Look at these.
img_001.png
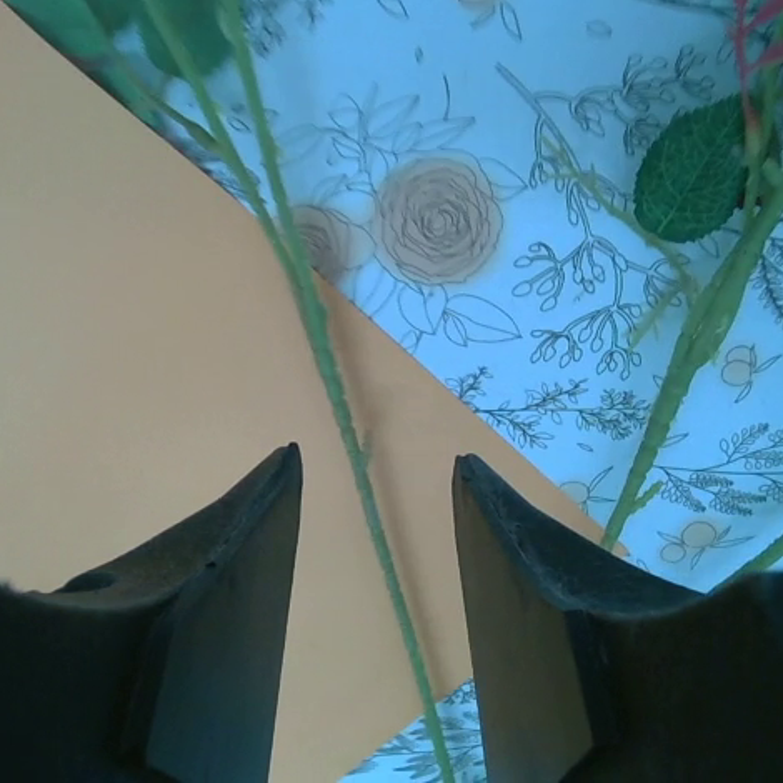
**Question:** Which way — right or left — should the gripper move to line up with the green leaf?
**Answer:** Right

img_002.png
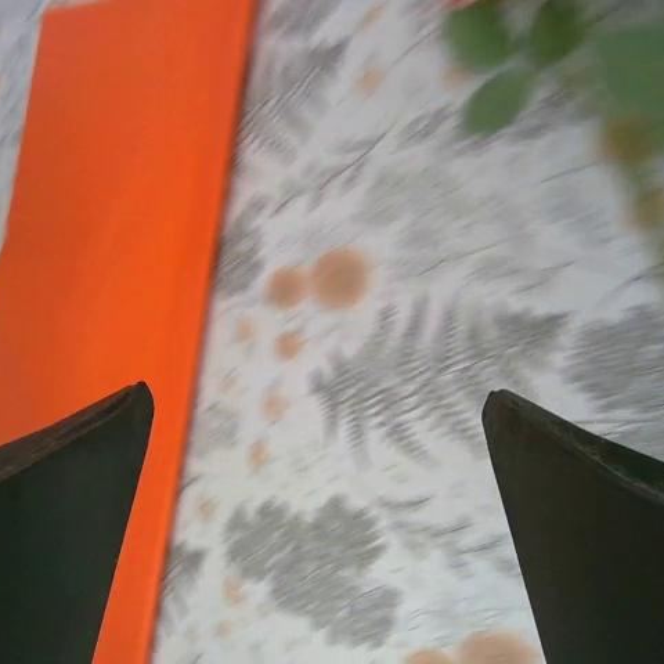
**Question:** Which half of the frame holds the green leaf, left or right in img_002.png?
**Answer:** Right

